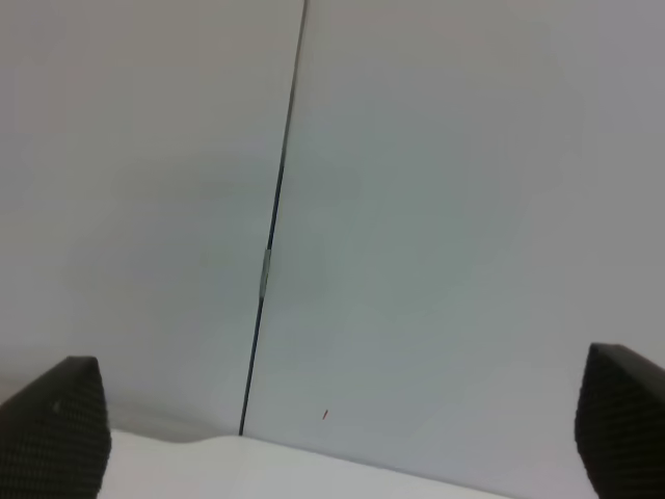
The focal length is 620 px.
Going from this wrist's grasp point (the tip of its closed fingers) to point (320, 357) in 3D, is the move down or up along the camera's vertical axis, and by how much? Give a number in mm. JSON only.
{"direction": "down", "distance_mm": 59}

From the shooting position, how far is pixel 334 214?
488mm

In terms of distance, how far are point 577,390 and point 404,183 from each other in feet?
0.77

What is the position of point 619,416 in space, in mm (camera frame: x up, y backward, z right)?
(-27, -103, 47)

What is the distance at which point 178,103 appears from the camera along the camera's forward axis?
470 millimetres

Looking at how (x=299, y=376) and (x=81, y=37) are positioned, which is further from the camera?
(x=299, y=376)

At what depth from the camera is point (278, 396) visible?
57.0 centimetres

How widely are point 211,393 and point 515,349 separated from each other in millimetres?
272

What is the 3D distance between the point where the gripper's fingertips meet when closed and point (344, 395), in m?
0.45

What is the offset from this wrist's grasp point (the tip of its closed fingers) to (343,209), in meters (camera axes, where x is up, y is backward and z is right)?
(0.065, -0.366, 0.005)

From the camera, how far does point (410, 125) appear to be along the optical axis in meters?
0.47

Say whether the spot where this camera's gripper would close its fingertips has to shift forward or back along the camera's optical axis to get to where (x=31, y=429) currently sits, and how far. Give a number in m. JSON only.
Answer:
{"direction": "back", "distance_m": 0.021}

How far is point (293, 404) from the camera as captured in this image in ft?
1.88

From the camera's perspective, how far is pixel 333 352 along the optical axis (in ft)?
1.78

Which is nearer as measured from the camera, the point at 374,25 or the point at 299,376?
the point at 374,25

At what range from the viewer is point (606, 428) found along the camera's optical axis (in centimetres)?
10.9

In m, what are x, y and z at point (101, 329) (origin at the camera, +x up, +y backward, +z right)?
(-0.066, -0.556, -0.202)

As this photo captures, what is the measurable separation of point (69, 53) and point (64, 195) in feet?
0.36

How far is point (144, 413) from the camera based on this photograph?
1.941 feet

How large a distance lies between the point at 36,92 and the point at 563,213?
0.41 meters

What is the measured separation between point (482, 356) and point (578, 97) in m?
0.22

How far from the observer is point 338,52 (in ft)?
1.48

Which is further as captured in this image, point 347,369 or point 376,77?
point 347,369

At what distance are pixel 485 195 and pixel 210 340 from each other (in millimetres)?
264

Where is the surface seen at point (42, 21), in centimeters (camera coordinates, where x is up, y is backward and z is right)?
(16.8, -45.7, -20.8)
